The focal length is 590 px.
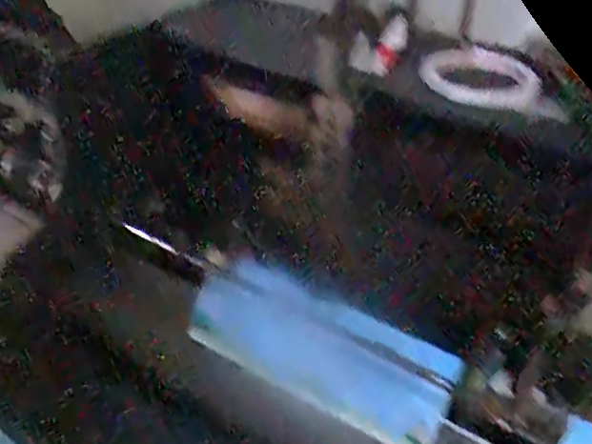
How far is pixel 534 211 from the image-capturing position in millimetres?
559

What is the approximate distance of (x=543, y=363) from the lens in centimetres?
56.3

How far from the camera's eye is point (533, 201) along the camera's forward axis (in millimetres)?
558

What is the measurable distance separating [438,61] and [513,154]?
0.363 feet

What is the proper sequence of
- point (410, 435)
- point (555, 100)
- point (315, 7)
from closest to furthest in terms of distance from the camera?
point (315, 7) → point (555, 100) → point (410, 435)

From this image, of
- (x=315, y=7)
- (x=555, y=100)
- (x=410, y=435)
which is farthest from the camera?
(x=410, y=435)

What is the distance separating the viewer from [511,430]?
575 mm

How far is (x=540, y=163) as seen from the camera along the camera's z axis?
548mm

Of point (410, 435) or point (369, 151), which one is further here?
point (410, 435)

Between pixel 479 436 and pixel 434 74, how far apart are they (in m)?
0.35

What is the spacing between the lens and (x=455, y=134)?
546 mm

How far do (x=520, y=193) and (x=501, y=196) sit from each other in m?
0.02

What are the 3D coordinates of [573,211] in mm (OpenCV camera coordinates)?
(256, -9, 548)

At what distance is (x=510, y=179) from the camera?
0.56m

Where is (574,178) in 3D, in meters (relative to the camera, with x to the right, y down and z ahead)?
(0.255, -0.040, 0.544)

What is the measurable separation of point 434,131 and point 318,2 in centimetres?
16.7

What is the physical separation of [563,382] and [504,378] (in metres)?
0.05

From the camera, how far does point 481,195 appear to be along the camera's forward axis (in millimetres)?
566

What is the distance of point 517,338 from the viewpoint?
1.883 feet

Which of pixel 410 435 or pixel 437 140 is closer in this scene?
pixel 437 140

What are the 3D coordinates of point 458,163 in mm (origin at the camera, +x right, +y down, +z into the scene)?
(152, -55, 556)

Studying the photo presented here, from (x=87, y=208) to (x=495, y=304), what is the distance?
15.21 inches

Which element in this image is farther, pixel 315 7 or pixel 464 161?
pixel 464 161
